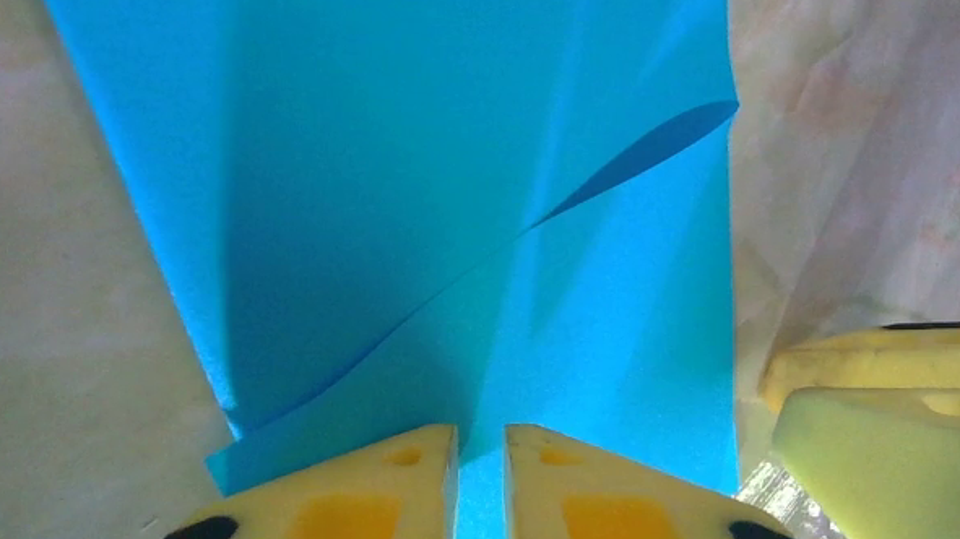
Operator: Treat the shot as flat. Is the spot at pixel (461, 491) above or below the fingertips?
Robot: In the shot, the spot at pixel (461, 491) is below the fingertips.
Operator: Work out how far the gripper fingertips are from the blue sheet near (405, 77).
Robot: 51 mm, roughly.
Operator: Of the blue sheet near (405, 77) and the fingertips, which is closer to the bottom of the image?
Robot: The fingertips are closer to the bottom edge than the blue sheet near (405, 77).
